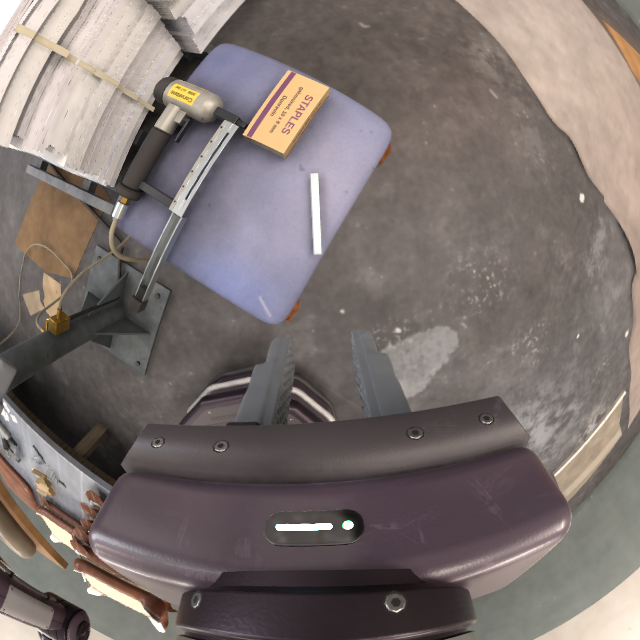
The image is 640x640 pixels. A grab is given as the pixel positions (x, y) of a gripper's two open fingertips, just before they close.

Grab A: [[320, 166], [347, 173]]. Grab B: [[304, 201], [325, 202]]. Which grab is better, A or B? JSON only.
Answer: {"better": "B", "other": "misses"}

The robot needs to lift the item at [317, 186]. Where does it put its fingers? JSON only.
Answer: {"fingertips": [[304, 213], [328, 212]]}

